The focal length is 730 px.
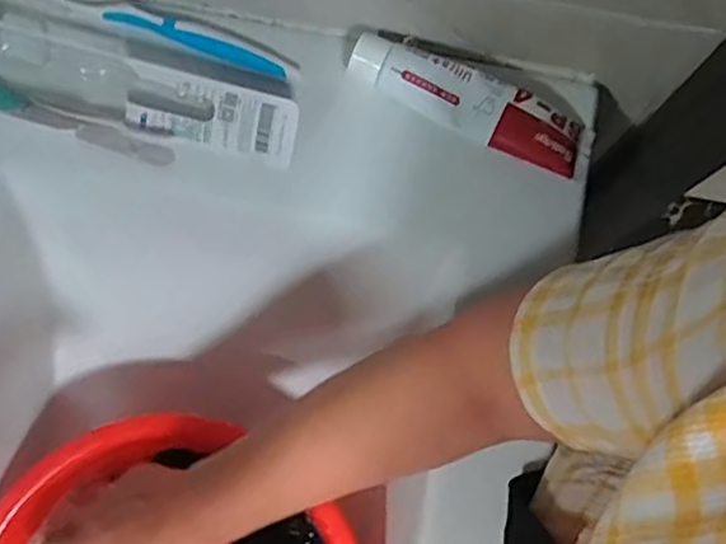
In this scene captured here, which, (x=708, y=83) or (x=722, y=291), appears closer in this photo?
(x=722, y=291)

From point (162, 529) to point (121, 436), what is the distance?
0.092 m

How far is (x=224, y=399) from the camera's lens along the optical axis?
632 mm

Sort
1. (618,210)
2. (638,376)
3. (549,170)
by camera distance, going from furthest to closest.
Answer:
1. (618,210)
2. (549,170)
3. (638,376)

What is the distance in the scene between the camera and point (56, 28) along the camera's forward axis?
47.8cm

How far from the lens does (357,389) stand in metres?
0.391

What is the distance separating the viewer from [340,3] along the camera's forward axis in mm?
477

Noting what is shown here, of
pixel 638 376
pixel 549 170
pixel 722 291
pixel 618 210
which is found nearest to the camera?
pixel 722 291

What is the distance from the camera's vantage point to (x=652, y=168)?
55.6 centimetres

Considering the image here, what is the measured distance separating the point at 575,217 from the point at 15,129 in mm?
352

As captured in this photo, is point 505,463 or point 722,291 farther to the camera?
point 505,463

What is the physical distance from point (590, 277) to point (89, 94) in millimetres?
338

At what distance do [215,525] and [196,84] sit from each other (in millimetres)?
262

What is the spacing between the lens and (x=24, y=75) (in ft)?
1.549

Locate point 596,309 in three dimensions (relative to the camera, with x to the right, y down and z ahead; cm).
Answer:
(9.0, 1.4, 28.0)

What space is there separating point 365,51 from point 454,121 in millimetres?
72

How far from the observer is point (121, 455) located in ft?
1.651

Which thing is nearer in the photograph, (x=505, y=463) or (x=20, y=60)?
(x=505, y=463)

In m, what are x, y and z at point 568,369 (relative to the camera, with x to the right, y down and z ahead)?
(0.079, 0.038, 0.282)

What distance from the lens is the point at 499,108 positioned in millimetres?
457

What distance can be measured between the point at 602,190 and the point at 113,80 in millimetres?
385

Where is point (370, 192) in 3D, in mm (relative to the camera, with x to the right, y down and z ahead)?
(5, -52, 474)

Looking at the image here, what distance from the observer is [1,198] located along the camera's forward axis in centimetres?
47.8
